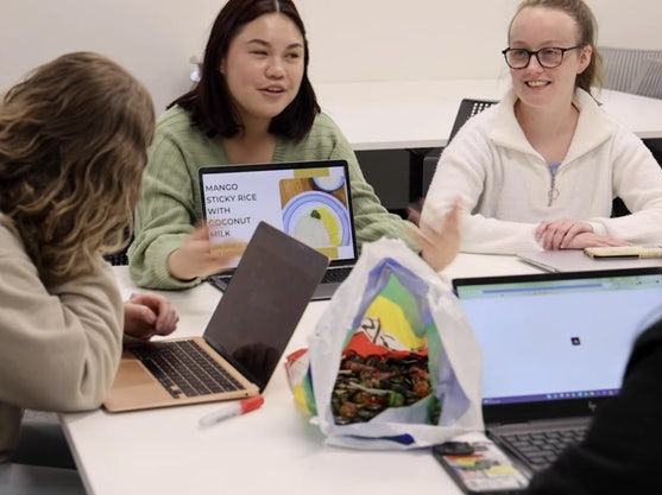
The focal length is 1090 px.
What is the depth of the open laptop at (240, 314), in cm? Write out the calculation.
Edges: (107, 412), (299, 241)
Physical span across the line of sight ≈ 40.0 cm
Apparent span = sqrt((299 - 107)^2 + (412 - 241)^2) = 257 px
Depth = focal length * physical span / apparent span = 1090 * 40.0 / 257 = 169.6 cm
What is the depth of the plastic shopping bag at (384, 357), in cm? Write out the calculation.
Edges: (384, 239), (384, 449)
Physical span across the line of sight ≈ 27.8 cm
Apparent span = 449 - 239 = 210 px
Depth = focal length * physical span / apparent span = 1090 * 27.8 / 210 = 144.3 cm
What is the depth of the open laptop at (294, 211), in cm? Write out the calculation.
Edges: (203, 219), (353, 219)
Physical span across the line of sight ≈ 30.5 cm
Apparent span = 353 - 203 = 150 px
Depth = focal length * physical span / apparent span = 1090 * 30.5 / 150 = 221.6 cm
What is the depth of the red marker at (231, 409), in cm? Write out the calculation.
Edges: (198, 423), (264, 400)
Physical span across the line of sight ≈ 9.8 cm
Apparent span = sqrt((264 - 198)^2 + (423 - 400)^2) = 70 px
Depth = focal length * physical span / apparent span = 1090 * 9.8 / 70 = 152.6 cm
